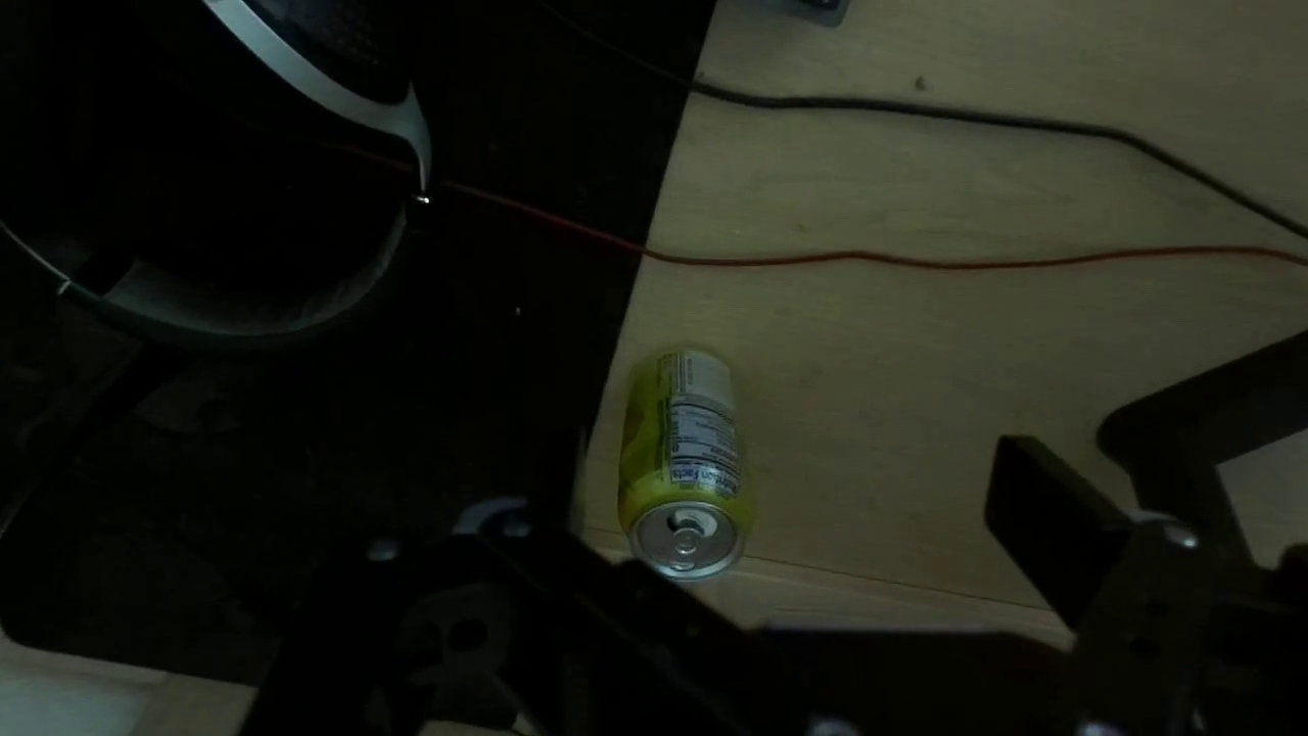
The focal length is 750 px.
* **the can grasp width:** 2.4 inches.
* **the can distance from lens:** 14.0 inches.
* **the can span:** 5.0 inches.
